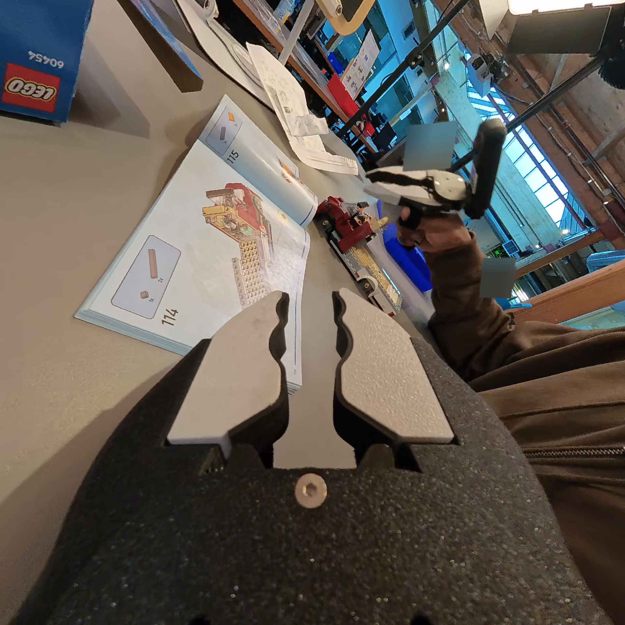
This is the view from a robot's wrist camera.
1. Now determine: the spot at (55,505) or the spot at (453,291), which is farther from the camera?
spot at (453,291)
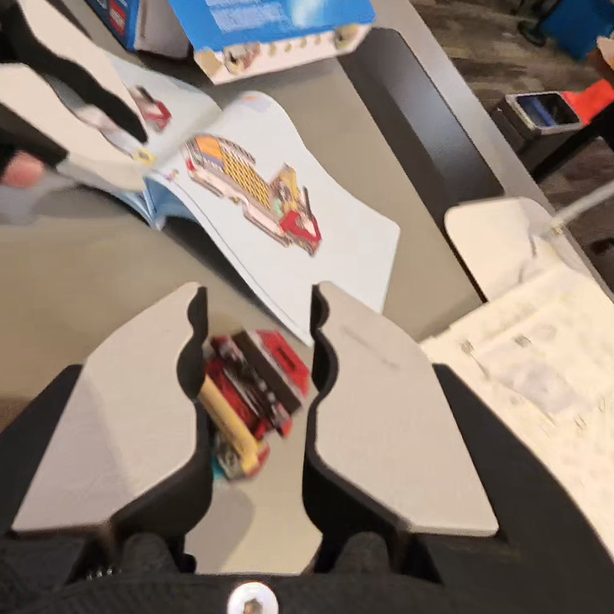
2. Now determine: the spot at (533,53) or the spot at (443,155), which is farther from the camera?
spot at (533,53)
